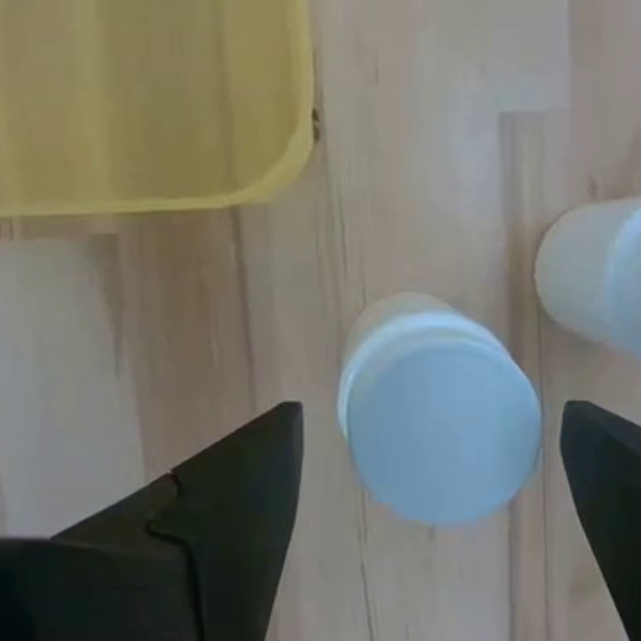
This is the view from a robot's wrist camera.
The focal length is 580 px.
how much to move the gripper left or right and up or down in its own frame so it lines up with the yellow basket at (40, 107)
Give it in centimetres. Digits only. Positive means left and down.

[+10.5, -5.6]

